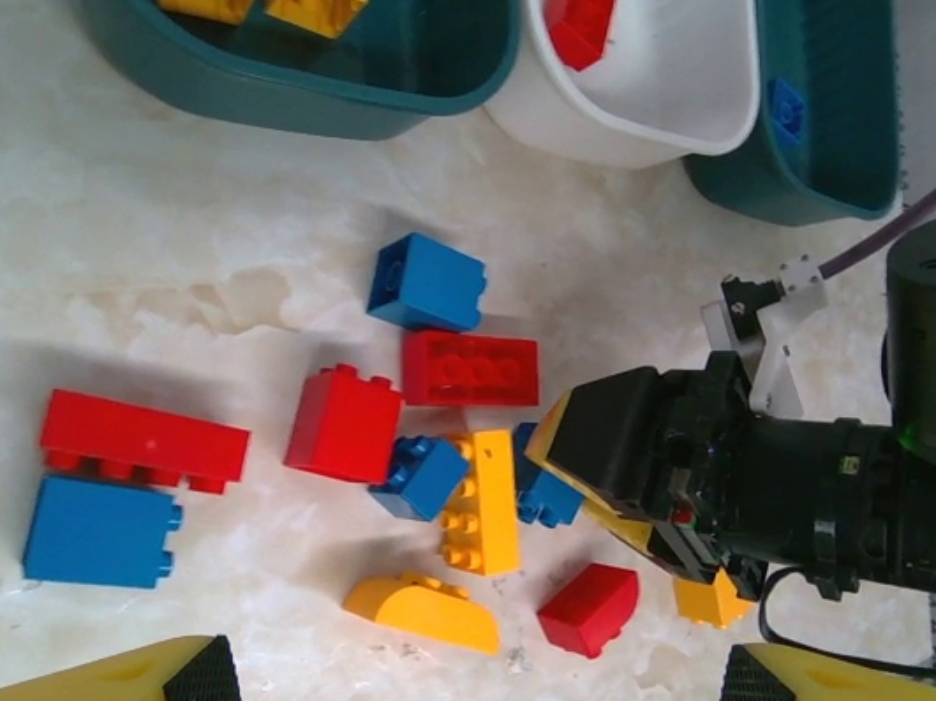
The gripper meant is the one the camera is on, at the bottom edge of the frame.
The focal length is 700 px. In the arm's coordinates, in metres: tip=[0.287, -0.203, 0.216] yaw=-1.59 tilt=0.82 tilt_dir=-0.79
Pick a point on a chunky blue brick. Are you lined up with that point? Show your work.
Chunky blue brick: pixel (96, 534)
Spot straight below the gripper: (171, 561)
Offset right in the image ≈ -0.023 m
Offset up in the image ≈ 0.010 m
Image right, in the arm's axes = (cos(yaw), sin(yaw)) = (cos(-1.59), sin(-1.59)) = (-0.019, -1.000)
Image up, in the arm's axes = (-sin(yaw), cos(yaw)) = (1.000, -0.019)
Move = offset right × image right + offset up × image up = -0.023 × (-0.019, -1.000) + 0.010 × (1.000, -0.019) = (0.010, 0.023) m
Target = tip + move = (0.287, -0.203) + (0.010, 0.023) = (0.297, -0.180) m
Length of the move = √(0.010² + 0.023²) = 0.025 m
Lined up (within 0.02 m)? 0.025 ≥ 0.02, so no
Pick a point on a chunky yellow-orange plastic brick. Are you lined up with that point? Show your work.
Chunky yellow-orange plastic brick: pixel (418, 605)
Spot straight below the gripper: (171, 561)
Offset right in the image ≈ 0.095 m
Offset up in the image ≈ -0.022 m
Image right, in the arm's axes = (cos(yaw), sin(yaw)) = (cos(-1.59), sin(-1.59)) = (-0.019, -1.000)
Image up, in the arm's axes = (-sin(yaw), cos(yaw)) = (1.000, -0.019)
Move = offset right × image right + offset up × image up = 0.095 × (-0.019, -1.000) + (-0.022) × (1.000, -0.019) = (-0.024, -0.095) m
Target = tip + move = (0.287, -0.203) + (-0.024, -0.095) = (0.263, -0.298) m
Length of the move = √((-0.024)² + (-0.095)²) = 0.098 m
Lined up (within 0.02 m)? 0.098 ≥ 0.02, so no
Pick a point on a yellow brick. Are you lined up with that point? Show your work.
Yellow brick: pixel (480, 516)
Spot straight below the gripper: (171, 561)
Offset right in the image ≈ 0.126 m
Offset up in the image ≈ 0.013 m
Image right, in the arm's axes = (cos(yaw), sin(yaw)) = (cos(-1.59), sin(-1.59)) = (-0.019, -1.000)
Image up, in the arm's axes = (-sin(yaw), cos(yaw)) = (1.000, -0.019)
Move = offset right × image right + offset up × image up = 0.126 × (-0.019, -1.000) + 0.013 × (1.000, -0.019) = (0.011, -0.126) m
Target = tip + move = (0.287, -0.203) + (0.011, -0.126) = (0.298, -0.329) m
Length of the move = √(0.011² + (-0.126)²) = 0.126 m
Lined up (within 0.02 m)? 0.126 ≥ 0.02, so no
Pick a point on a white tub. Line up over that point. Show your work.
White tub: pixel (672, 90)
Spot straight below the gripper: (171, 561)
Offset right in the image ≈ 0.270 m
Offset up in the image ≈ 0.264 m
Image right, in the arm's axes = (cos(yaw), sin(yaw)) = (cos(-1.59), sin(-1.59)) = (-0.019, -1.000)
Image up, in the arm's axes = (-sin(yaw), cos(yaw)) = (1.000, -0.019)
Move = offset right × image right + offset up × image up = 0.270 × (-0.019, -1.000) + 0.264 × (1.000, -0.019) = (0.259, -0.275) m
Target = tip + move = (0.287, -0.203) + (0.259, -0.275) = (0.546, -0.478) m
Length of the move = √(0.259² + (-0.275)²) = 0.378 m
Lined up before moving (within 0.02 m)? 0.378 ≥ 0.02, so no
